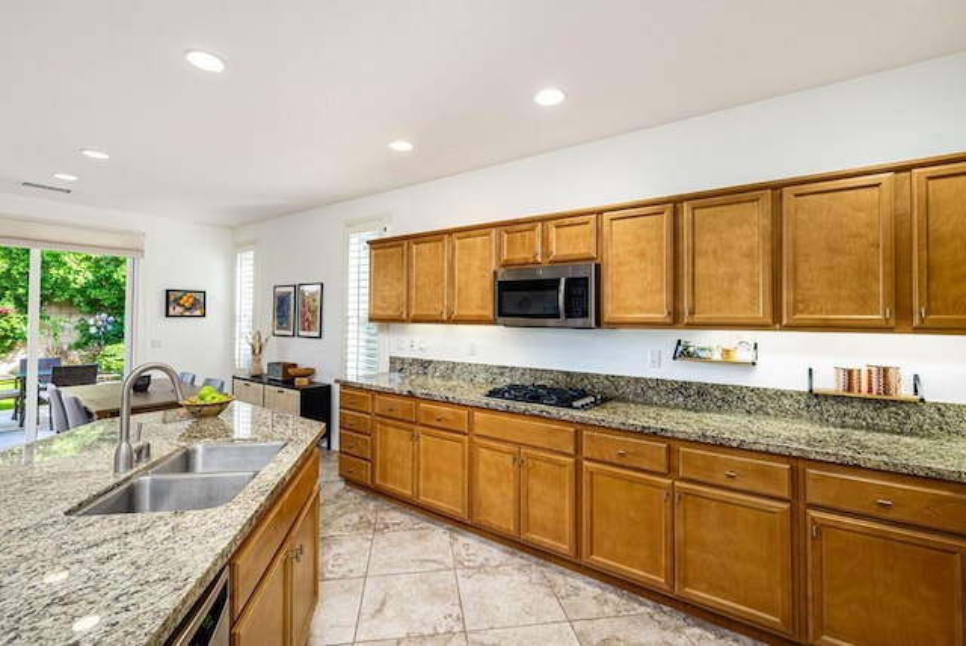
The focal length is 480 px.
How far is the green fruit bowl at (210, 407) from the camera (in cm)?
257.6
